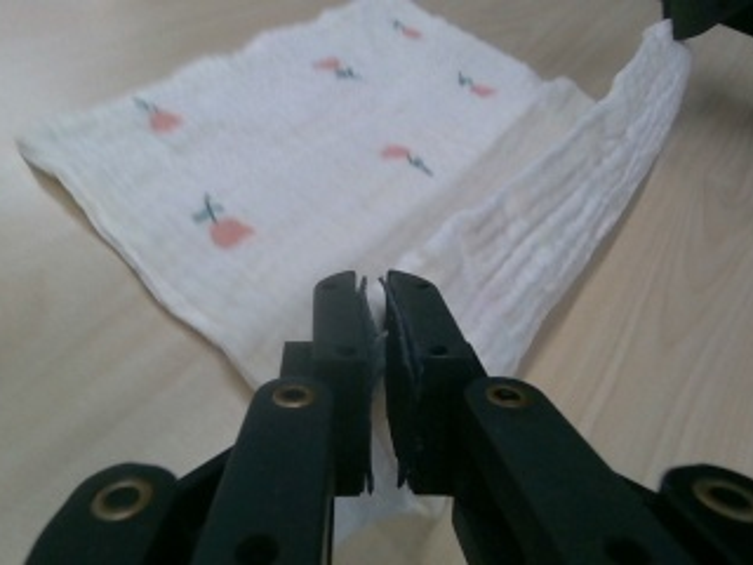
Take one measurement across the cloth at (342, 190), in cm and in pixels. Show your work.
Real size ≈ 26.1 cm
Edges: (79, 203), (640, 177)
Apparent size = √((640 − 79)² + (203 − 177)²) = 562 px
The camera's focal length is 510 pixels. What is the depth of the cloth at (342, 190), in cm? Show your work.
Depth = focal length × real size ÷ apparent size = 510 × 26.1 ÷ 562 = 23.7 cm
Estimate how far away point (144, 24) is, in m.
0.29
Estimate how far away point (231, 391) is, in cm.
15.6
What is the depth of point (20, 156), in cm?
20.8
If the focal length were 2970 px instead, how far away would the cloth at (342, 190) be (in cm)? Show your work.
Depth = focal length × real size ÷ apparent size = 2970 × 26.1 ÷ 562 = 137.9 cm
